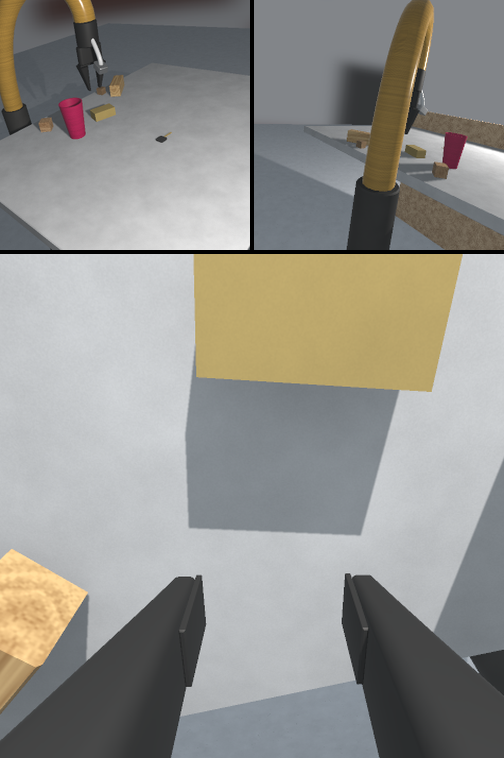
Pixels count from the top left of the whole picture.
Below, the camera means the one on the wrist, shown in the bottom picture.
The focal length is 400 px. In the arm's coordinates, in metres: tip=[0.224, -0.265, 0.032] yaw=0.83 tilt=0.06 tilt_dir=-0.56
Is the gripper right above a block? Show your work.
Block: pixel (324, 315)
Where the gripper would land: (270, 478)
Offset right in the image: about 0.016 m
Offset up in the image: about 0.062 m
Image right, in the arm's axes = (cos(yaw), sin(yaw)) = (cos(0.83), sin(0.83)) = (0.675, 0.738)
Image up, in the arm's axes = (-sin(yaw), cos(yaw)) = (-0.738, 0.675)
Move = offset right * image right + offset up * image up = 0.016 * (0.675, 0.738) + 0.062 * (-0.738, 0.675) = (-0.035, 0.054) m
Goal = tip + move = (0.224, -0.265) + (-0.035, 0.054) = (0.189, -0.211) m
Length of the move = sqrt((-0.035)^2 + 0.054^2) = 0.064 m
Lined up (within 0.02 m)? 0.064 >= 0.02, so no
